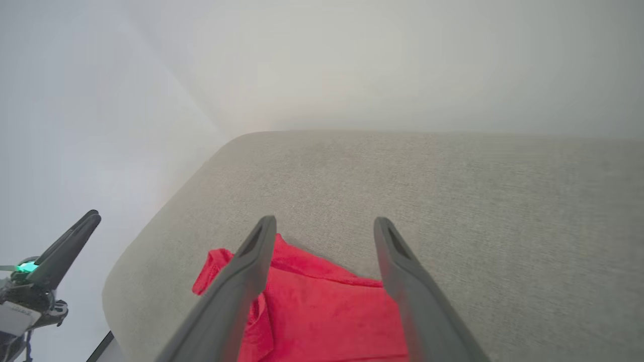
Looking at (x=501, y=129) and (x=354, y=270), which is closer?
(x=354, y=270)

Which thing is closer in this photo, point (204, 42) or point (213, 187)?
point (213, 187)

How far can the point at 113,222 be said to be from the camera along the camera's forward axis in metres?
0.824

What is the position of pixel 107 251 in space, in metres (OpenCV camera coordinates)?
(-0.714, 0.235, 0.804)

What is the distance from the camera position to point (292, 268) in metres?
0.264

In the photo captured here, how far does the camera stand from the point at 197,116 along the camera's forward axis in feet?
3.364

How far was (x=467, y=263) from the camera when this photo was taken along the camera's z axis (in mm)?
224

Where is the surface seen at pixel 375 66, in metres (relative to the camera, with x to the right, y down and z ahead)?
(0.108, -0.232, 0.497)

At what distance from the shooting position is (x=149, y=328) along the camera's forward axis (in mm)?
356

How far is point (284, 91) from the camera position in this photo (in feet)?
2.245

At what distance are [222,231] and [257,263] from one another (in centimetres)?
35.5

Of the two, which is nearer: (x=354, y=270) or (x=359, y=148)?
(x=354, y=270)

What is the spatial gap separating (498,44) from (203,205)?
0.584m

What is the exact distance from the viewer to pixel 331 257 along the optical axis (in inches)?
11.21

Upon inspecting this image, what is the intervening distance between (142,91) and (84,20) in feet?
0.804

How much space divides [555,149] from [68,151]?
110.3 cm

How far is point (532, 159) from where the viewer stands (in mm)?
279
